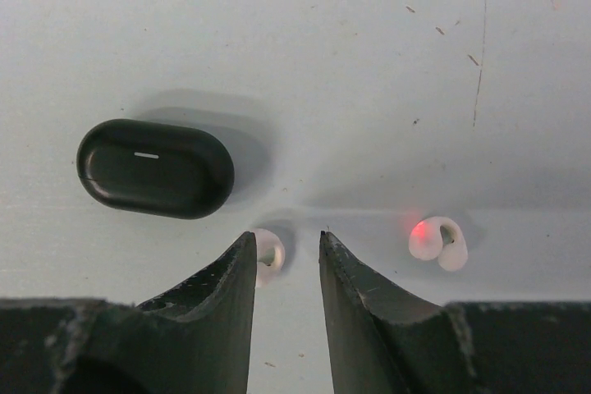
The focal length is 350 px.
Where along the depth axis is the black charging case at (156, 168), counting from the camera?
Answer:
143 millimeters
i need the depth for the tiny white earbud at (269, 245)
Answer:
169 millimeters
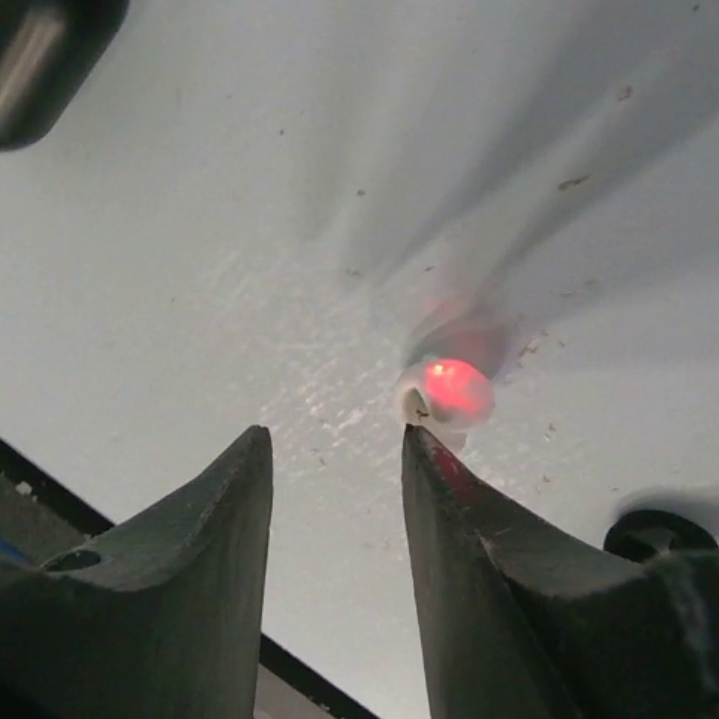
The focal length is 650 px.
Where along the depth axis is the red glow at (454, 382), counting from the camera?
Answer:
156 millimeters
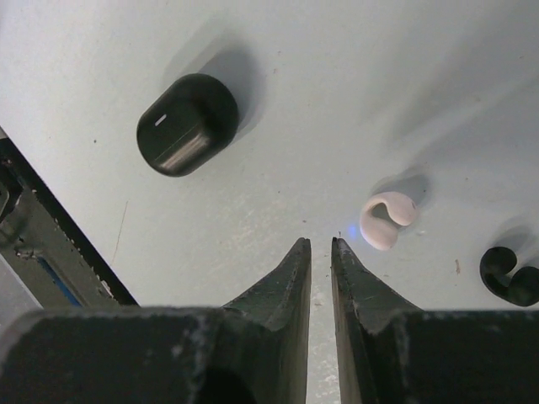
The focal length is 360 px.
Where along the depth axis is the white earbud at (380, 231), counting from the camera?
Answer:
171 millimeters
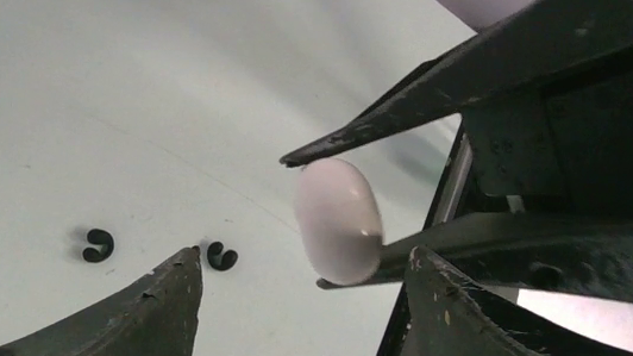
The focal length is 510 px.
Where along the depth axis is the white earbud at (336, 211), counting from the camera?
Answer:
148 millimeters
